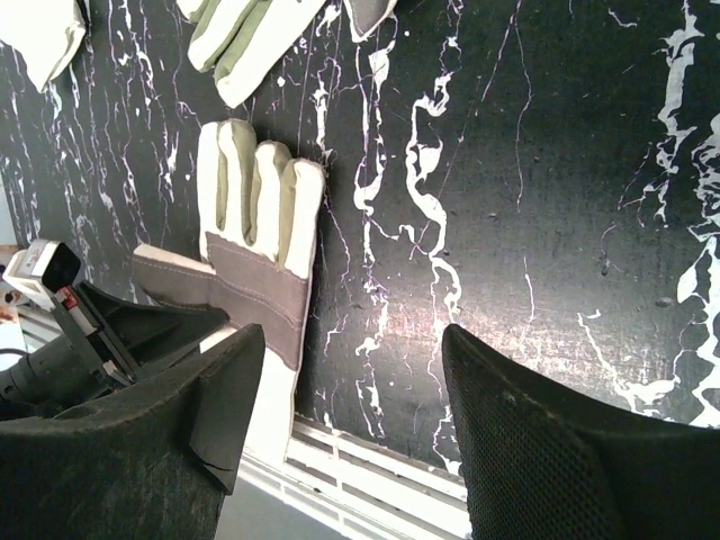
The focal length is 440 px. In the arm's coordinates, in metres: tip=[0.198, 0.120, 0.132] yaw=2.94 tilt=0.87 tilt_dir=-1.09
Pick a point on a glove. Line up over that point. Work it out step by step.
Glove: at (259, 194)
Where the gripper would land: (487, 272)
Error right in the image ≈ -0.168 m
Error up in the image ≈ 0.037 m
Image right, in the arm's axes = (cos(yaw), sin(yaw)) = (cos(2.94), sin(2.94)) = (-0.980, 0.200)
Image up, in the arm's axes = (-sin(yaw), cos(yaw)) = (-0.200, -0.980)
Move = error right × image right + error up × image up = -0.168 × (-0.980, 0.200) + 0.037 × (-0.200, -0.980) = (0.157, -0.070) m
Target = tip + move = (0.198, 0.120) + (0.157, -0.070) = (0.355, 0.050) m
Distance to move = √(0.157² + (-0.070)²) = 0.172 m
Lined up to begin with (within 0.02 m)? 0.172 ≥ 0.02, so no
